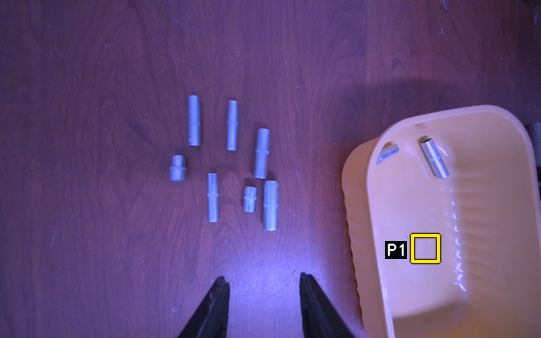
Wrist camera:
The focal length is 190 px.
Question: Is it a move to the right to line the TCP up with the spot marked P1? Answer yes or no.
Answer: yes

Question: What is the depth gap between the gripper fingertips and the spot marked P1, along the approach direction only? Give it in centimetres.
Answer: Projected onto the approach axis, the distance from the fingertips to the spot marked P1 comes to 10.2 cm.

